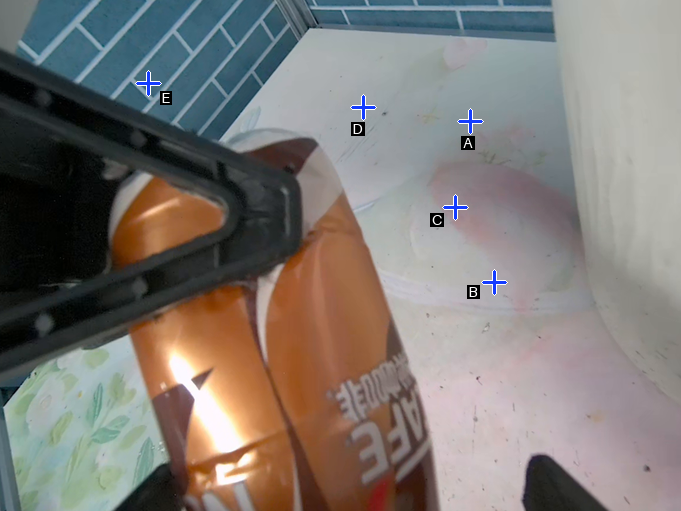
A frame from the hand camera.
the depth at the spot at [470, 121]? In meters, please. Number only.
0.404

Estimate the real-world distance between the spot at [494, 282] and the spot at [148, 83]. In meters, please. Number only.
0.549

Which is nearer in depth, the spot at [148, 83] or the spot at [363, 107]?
spot at [363, 107]

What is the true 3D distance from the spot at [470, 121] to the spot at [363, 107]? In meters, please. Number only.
0.147

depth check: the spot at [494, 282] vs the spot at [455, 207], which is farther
spot at [455, 207]

